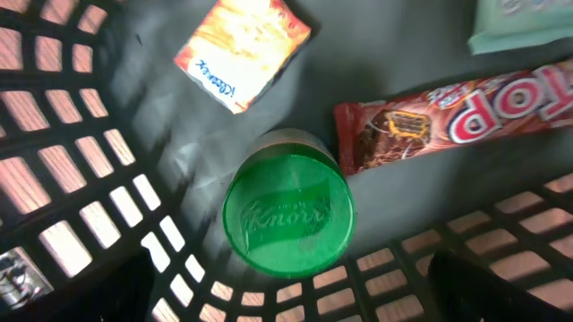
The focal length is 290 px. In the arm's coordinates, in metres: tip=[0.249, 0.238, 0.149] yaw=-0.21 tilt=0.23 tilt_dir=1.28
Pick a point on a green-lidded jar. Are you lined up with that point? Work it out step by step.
Green-lidded jar: at (288, 215)
Going straight down, the gripper lands at: (284, 209)
Offset right in the picture ≈ 0.002 m
Offset up in the picture ≈ -0.003 m
Picture right, in the arm's axes = (cos(yaw), sin(yaw)) = (cos(-0.21), sin(-0.21)) = (0.978, -0.208)
Picture up, in the arm's axes = (-sin(yaw), cos(yaw)) = (0.208, 0.978)
Move = offset right × picture right + offset up × picture up = 0.002 × (0.978, -0.208) + (-0.003) × (0.208, 0.978) = (0.001, -0.003) m
Goal = tip + move = (0.249, 0.238) + (0.001, -0.003) = (0.250, 0.235) m
Length of the move = √(0.001² + (-0.003)²) = 0.003 m
Lined up (within 0.02 m)? 0.003 < 0.02, so yes
